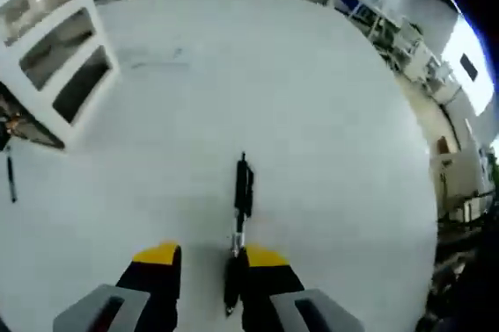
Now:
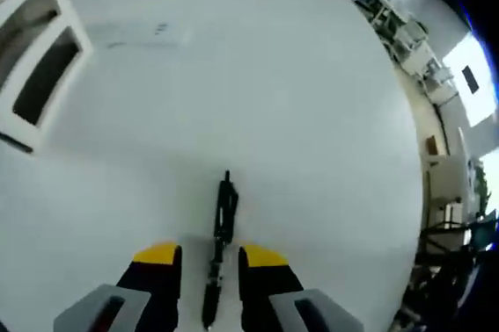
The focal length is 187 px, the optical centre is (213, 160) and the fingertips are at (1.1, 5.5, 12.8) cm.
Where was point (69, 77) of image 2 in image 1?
[100, 90]
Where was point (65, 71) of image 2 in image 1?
[97, 84]
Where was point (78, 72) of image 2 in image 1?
[108, 86]
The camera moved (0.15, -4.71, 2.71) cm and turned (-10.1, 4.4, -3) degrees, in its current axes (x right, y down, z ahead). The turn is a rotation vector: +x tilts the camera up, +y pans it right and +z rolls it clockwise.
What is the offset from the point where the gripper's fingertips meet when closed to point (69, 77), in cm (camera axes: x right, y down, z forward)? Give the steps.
Match in image 1: (100, 90)
Lens distortion: too large to triangulate
Estimated depth: about 16.8 cm
Right of the camera: about -18.4 cm
Down from the camera: about -10.6 cm
Offset = (right, down, depth) - fingertips = (-18.4, -10.6, 16.8) - (1.1, 5.5, 12.8) = (-19.5, -16.1, 4.0) cm
Would closing now pinch that exact spot? no
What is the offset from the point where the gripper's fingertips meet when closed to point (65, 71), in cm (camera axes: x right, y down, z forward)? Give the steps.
Match in image 1: (97, 84)
Lens distortion: too large to triangulate
Estimated depth: about 15.9 cm
Right of the camera: about -18.5 cm
Down from the camera: about -11.2 cm
Offset = (right, down, depth) - fingertips = (-18.5, -11.2, 15.9) - (1.1, 5.5, 12.8) = (-19.6, -16.7, 3.1) cm
Would closing now pinch that exact spot? no
